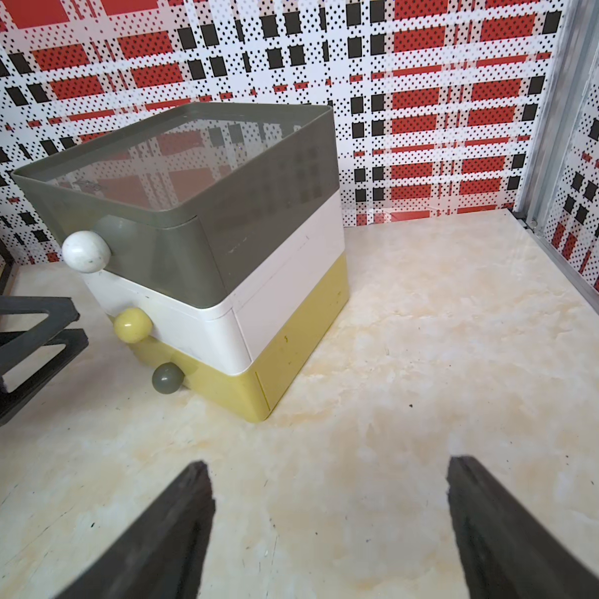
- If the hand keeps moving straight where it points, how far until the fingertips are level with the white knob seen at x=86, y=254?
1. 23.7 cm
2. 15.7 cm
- 2.
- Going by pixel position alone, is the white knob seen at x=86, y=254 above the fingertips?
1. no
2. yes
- 2.
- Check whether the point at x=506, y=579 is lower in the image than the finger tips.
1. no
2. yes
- 2.
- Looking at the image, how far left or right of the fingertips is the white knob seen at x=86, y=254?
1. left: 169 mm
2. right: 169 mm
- 1.
